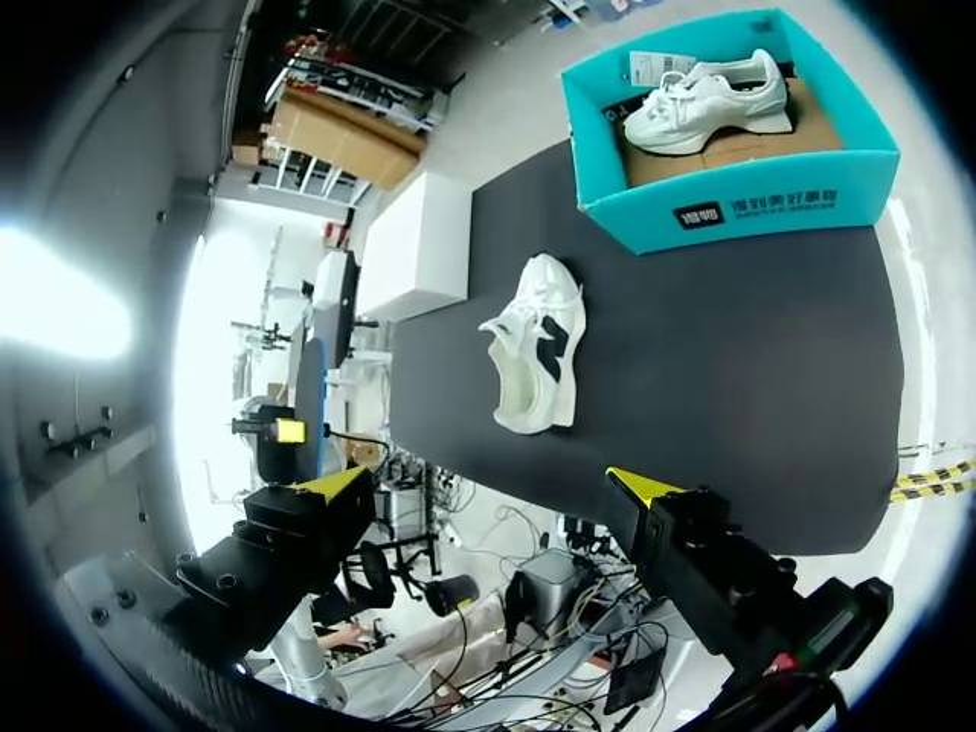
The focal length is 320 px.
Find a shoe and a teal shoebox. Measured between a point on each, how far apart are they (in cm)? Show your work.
Shoe: pixel (540, 327), depth: about 46.5 cm
Teal shoebox: pixel (726, 179), depth: about 20.8 cm
Gap in the image plane: about 19.6 cm
Depth gap = 46.5 - 20.8 = 25.7 cm
Distance = sqrt(gap in the image plane^2 + depth gap^2) = sqrt(19.6^2 + 25.7^2) = 32.3 cm
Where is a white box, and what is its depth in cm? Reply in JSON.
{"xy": [418, 243], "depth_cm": 64.6}
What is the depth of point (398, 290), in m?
0.691
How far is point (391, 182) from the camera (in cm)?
330.8
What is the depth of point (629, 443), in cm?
41.9
